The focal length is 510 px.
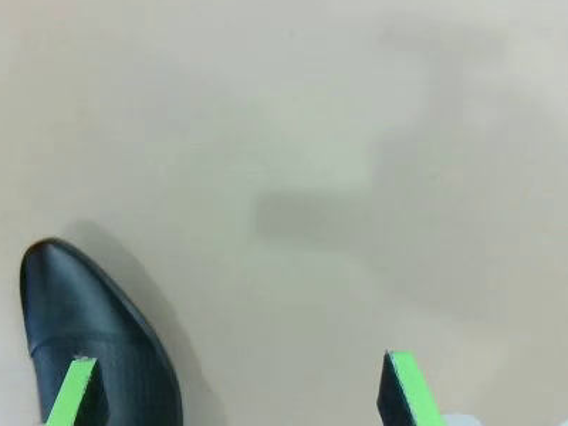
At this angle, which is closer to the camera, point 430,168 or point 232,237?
point 430,168

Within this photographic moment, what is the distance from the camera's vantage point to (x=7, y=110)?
0.35 meters

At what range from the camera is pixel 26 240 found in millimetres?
367

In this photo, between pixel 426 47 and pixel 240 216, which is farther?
pixel 240 216

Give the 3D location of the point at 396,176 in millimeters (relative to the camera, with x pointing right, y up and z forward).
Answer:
(71, 23, 319)

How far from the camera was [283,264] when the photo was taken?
0.34 metres

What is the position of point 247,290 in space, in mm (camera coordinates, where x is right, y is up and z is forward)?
(-24, -52, 345)

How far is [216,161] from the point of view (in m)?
0.34

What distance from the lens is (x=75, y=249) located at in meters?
0.34

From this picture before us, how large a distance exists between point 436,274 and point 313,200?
9.4 cm

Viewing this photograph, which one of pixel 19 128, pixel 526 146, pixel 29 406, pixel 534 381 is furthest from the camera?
pixel 29 406

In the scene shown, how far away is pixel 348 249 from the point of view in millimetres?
331

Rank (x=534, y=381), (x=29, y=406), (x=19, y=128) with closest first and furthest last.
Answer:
(x=534, y=381) → (x=19, y=128) → (x=29, y=406)

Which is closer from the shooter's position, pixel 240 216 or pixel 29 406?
pixel 240 216

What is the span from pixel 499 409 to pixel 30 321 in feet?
1.12

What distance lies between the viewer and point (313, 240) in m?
0.33

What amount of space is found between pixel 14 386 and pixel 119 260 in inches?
6.76

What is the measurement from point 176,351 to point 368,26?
0.26m

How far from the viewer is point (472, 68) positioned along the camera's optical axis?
0.30 meters

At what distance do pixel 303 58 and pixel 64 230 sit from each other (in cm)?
21.2

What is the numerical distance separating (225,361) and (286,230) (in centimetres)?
10.6

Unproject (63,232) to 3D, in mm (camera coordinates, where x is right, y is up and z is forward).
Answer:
(-164, -14, 361)

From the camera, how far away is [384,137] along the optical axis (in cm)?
31.6
